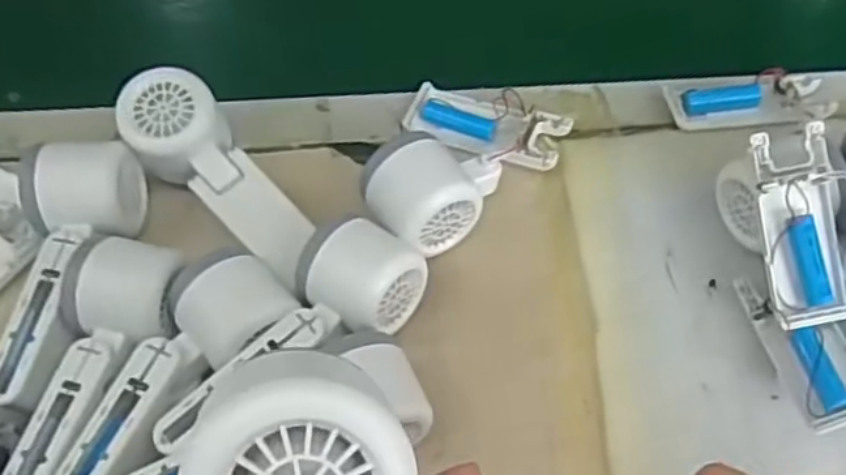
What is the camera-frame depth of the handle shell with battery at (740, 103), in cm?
50.2
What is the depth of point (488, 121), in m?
0.488
